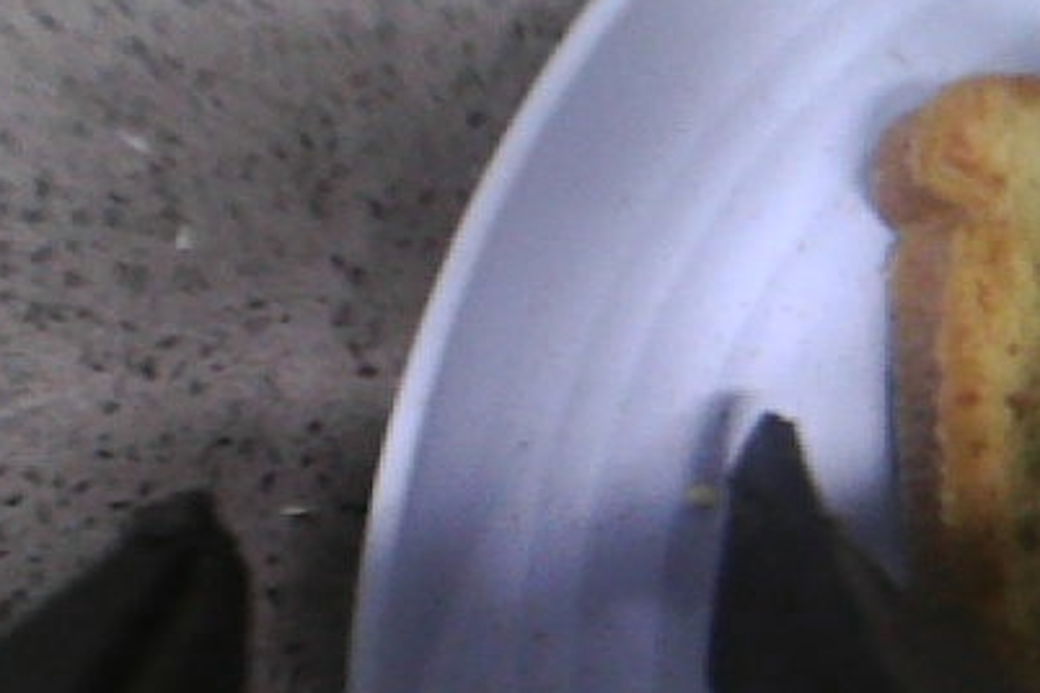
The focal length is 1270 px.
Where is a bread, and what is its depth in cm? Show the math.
Position in the image: (1005, 184)
Edge pixels: (947, 594), (1022, 78)
Span in pixels = √((1022 - 947)² + (594 - 78)²) = 521 px
True span ≈ 5.1 cm
Depth = focal length × true span / span in pixels = 1270 × 5.1 / 521 = 12.4 cm
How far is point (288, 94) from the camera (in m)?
0.14
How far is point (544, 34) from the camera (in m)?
0.14
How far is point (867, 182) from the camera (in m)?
0.14
